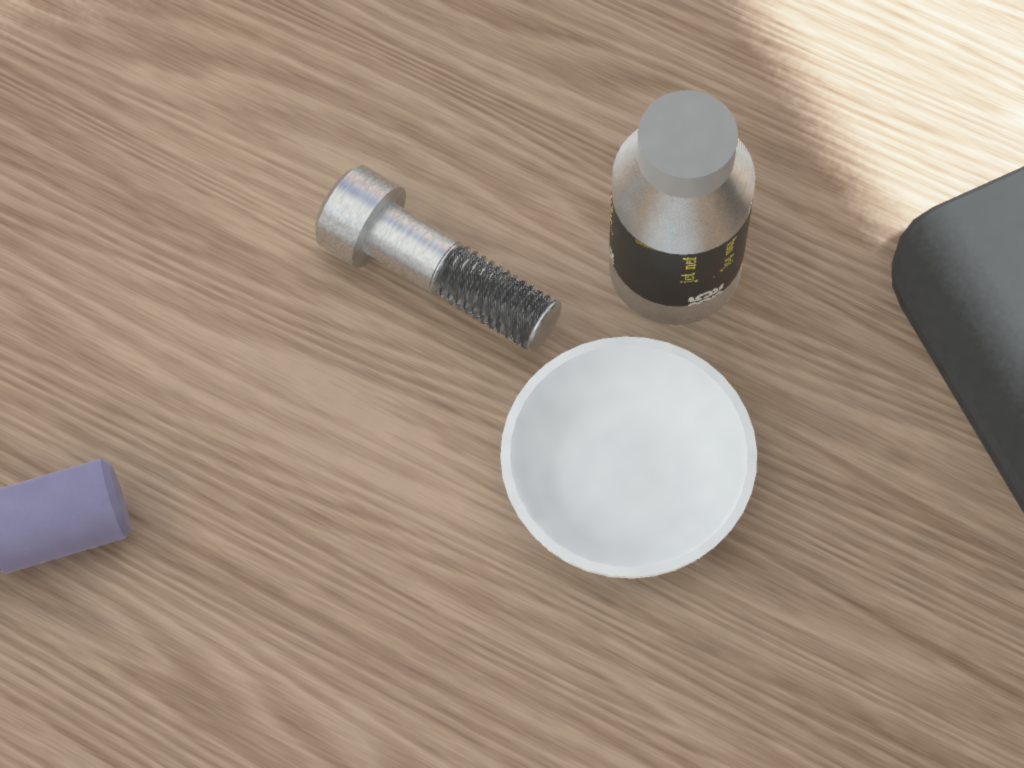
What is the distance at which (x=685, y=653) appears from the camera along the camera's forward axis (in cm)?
71.2

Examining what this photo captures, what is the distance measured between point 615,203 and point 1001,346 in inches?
5.45

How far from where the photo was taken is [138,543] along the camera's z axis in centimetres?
73.0

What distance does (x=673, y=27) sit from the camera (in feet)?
2.621

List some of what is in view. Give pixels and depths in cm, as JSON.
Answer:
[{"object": "bottle", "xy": [680, 210], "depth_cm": 68.9}, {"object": "bowl", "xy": [628, 457], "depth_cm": 73.3}]

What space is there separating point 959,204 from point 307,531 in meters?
0.243

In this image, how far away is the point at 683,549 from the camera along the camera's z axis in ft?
2.339

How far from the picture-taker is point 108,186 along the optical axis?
0.780 m

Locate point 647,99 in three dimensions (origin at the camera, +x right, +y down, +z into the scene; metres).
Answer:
(0.047, -0.099, 0.788)

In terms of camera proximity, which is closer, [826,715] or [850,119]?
[826,715]

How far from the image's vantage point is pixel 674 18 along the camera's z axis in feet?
2.625

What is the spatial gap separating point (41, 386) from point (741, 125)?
10.01 inches

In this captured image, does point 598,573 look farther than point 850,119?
No

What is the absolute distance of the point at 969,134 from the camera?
2.558 feet

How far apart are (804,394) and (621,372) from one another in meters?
0.061

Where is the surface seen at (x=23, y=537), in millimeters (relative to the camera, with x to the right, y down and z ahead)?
(-152, 48, 705)

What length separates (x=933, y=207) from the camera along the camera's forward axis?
76.0 cm
